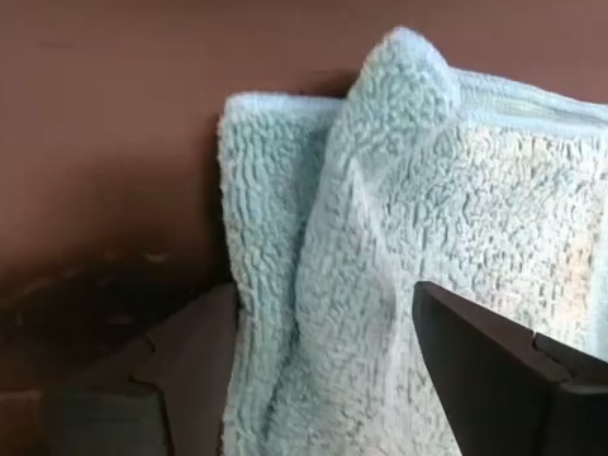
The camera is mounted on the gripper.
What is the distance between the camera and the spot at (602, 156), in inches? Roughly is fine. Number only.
6

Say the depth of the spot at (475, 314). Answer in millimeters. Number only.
84

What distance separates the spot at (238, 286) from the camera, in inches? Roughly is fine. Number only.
4

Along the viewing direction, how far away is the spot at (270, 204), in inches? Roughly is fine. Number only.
4

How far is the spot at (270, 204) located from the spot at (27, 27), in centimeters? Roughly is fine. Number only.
7

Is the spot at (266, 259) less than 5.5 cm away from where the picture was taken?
No

